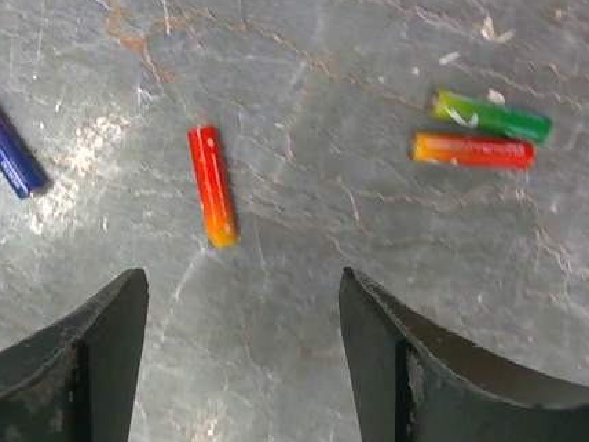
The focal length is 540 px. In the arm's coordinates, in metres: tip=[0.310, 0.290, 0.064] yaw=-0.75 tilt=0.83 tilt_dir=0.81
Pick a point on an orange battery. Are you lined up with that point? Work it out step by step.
Orange battery: at (211, 172)
Where the gripper would land if it went straight down: (240, 257)
Offset right in the picture: about -0.010 m
Offset up in the picture: about 0.031 m
Picture right, in the arm's axes = (cos(yaw), sin(yaw)) = (cos(-0.75), sin(-0.75)) = (0.732, -0.682)
Picture up, in the arm's axes = (-sin(yaw), cos(yaw)) = (0.682, 0.732)
Move = offset right * picture right + offset up * picture up = -0.010 * (0.732, -0.682) + 0.031 * (0.682, 0.732) = (0.014, 0.030) m
New position = tip + move = (0.310, 0.290) + (0.014, 0.030) = (0.324, 0.320) m
Distance to move = sqrt(0.014^2 + 0.030^2) = 0.033 m
Lined up (within 0.02 m)? 0.033 >= 0.02, so no
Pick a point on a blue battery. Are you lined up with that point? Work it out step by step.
Blue battery: at (18, 167)
Where the gripper would land if it went straight down: (240, 257)
Offset right in the picture: about -0.078 m
Offset up in the picture: about 0.034 m
Picture right, in the arm's axes = (cos(yaw), sin(yaw)) = (cos(-0.75), sin(-0.75)) = (0.732, -0.682)
Picture up, in the arm's axes = (-sin(yaw), cos(yaw)) = (0.682, 0.732)
Move = offset right * picture right + offset up * picture up = -0.078 * (0.732, -0.682) + 0.034 * (0.682, 0.732) = (-0.034, 0.078) m
New position = tip + move = (0.310, 0.290) + (-0.034, 0.078) = (0.276, 0.368) m
Distance to move = sqrt((-0.034)^2 + 0.078^2) = 0.085 m
Lined up (within 0.02 m)? 0.085 >= 0.02, so no
